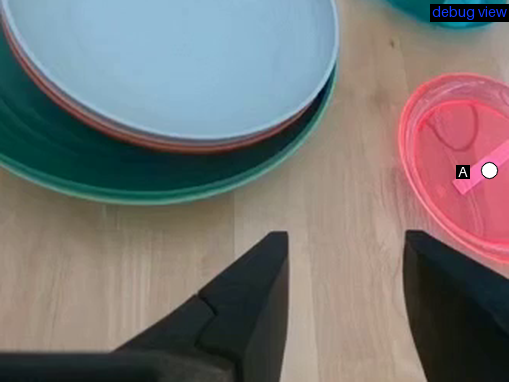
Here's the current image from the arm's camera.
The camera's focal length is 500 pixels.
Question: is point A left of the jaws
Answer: Nope.

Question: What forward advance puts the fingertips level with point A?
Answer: 25.0 centimetres.

